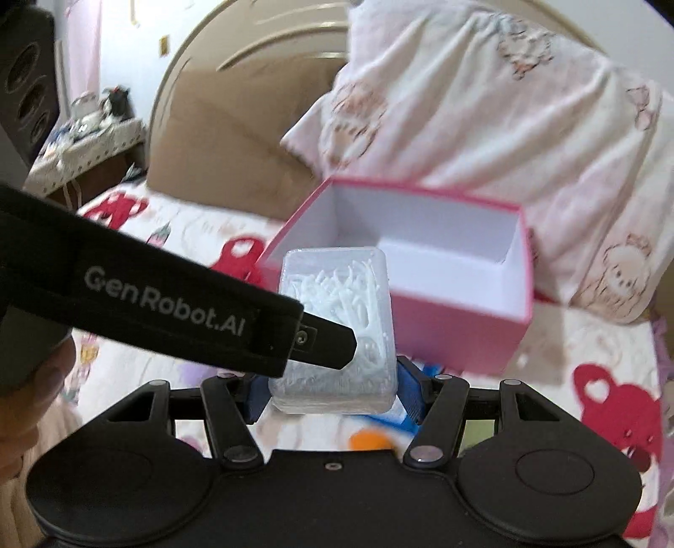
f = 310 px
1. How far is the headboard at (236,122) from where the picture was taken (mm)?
540
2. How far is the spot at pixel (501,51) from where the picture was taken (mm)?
278
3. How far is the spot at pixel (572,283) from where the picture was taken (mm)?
349
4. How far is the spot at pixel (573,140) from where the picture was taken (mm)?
282
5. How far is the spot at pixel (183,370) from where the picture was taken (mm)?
342
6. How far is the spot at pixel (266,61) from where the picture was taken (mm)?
526
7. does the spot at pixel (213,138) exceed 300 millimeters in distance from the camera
yes
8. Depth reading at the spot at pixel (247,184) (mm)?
557
